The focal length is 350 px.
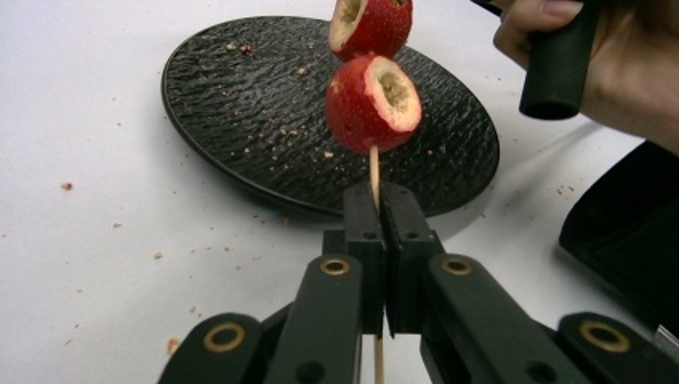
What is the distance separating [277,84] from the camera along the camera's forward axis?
0.759ft

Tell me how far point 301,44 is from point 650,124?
0.220m

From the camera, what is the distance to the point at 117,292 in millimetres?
129

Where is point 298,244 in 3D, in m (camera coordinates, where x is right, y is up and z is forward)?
(-0.019, -0.024, 0.162)

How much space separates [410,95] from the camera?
0.295 ft

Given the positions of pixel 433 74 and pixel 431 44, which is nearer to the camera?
pixel 433 74

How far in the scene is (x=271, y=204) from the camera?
6.85 inches

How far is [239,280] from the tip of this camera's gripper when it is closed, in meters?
0.066

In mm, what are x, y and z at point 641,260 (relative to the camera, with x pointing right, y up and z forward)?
(140, -31, 160)

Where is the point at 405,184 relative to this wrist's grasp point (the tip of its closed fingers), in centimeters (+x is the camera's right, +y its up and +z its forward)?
(2.6, 1.1, 7.2)

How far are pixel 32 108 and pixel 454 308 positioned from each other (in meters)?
0.227

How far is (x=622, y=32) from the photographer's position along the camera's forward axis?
15.0cm

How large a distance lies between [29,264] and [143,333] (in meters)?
0.052

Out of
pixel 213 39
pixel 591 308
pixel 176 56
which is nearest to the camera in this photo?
pixel 591 308

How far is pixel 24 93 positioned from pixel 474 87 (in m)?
0.329

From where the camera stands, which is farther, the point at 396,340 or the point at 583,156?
the point at 583,156

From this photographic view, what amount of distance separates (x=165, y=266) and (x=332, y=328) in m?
0.111

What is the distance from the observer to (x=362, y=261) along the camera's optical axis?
0.077 meters

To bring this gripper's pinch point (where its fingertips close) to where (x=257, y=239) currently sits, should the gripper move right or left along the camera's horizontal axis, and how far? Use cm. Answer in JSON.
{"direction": "left", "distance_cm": 4.7}

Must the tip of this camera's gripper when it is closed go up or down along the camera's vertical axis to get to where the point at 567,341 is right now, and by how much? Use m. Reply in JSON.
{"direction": "down", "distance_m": 0.016}

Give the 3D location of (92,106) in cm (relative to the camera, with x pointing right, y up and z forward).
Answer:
(-13.8, 4.8, 19.2)

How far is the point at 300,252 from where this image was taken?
0.159m

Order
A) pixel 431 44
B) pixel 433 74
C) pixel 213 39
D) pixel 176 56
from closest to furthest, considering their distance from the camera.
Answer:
1. pixel 176 56
2. pixel 213 39
3. pixel 433 74
4. pixel 431 44

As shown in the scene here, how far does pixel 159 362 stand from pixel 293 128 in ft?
0.436

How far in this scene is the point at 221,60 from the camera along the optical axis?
0.736 feet

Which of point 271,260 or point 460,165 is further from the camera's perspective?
point 460,165

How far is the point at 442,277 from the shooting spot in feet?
0.216
